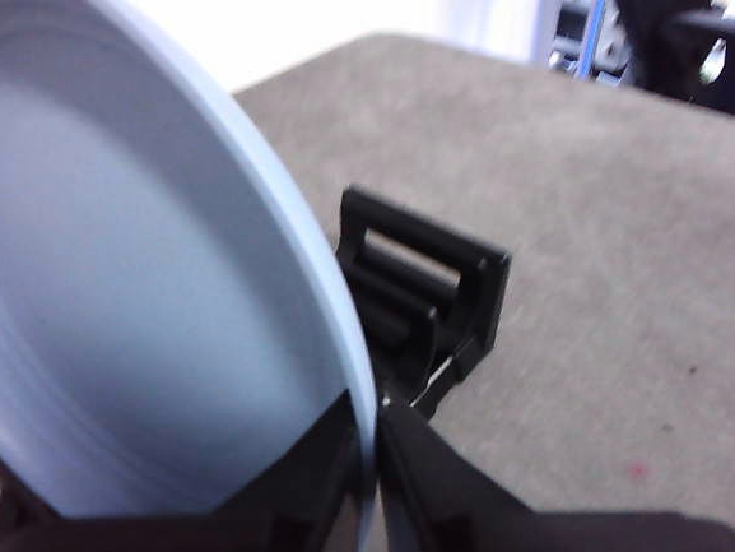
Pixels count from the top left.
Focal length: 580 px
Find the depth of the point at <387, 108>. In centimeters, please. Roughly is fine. 64 centimeters
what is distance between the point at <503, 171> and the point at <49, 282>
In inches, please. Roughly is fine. 18 inches
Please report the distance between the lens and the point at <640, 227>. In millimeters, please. 474 millimeters
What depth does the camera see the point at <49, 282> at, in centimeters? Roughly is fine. 16 centimeters
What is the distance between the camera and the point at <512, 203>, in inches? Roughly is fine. 20 inches
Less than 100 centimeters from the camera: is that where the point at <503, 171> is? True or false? true
